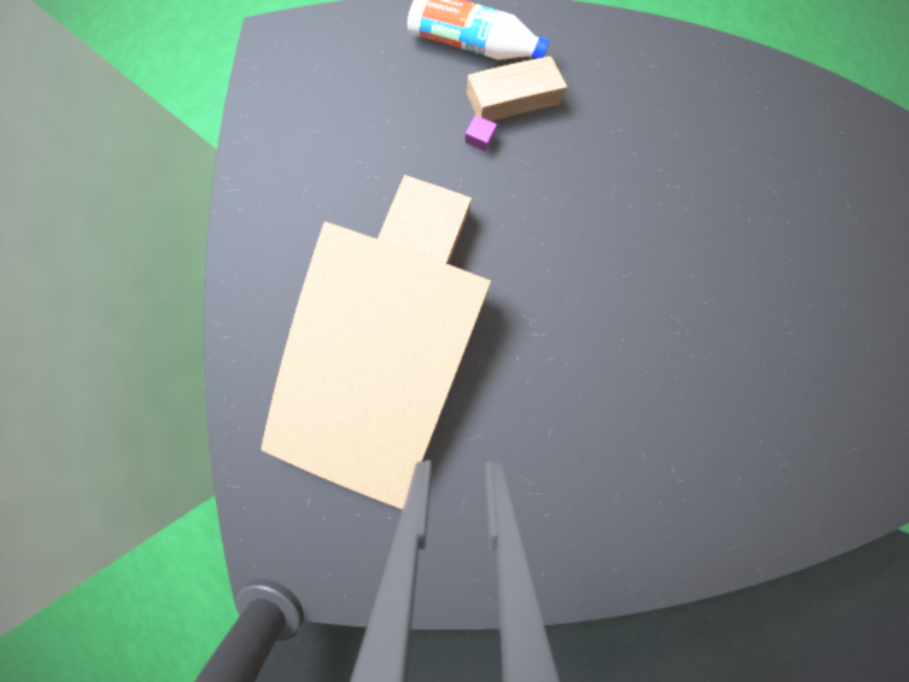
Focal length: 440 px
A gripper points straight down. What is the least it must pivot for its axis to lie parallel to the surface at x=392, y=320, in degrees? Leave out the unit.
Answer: 80
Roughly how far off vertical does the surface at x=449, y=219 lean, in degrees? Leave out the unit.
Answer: 90
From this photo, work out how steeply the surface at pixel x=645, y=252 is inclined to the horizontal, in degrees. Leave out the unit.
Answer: 0
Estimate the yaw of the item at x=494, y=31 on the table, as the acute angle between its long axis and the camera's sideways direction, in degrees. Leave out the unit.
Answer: 21
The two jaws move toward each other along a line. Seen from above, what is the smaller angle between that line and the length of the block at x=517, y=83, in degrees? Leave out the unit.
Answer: 20
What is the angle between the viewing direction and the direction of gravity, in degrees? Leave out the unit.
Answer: 0
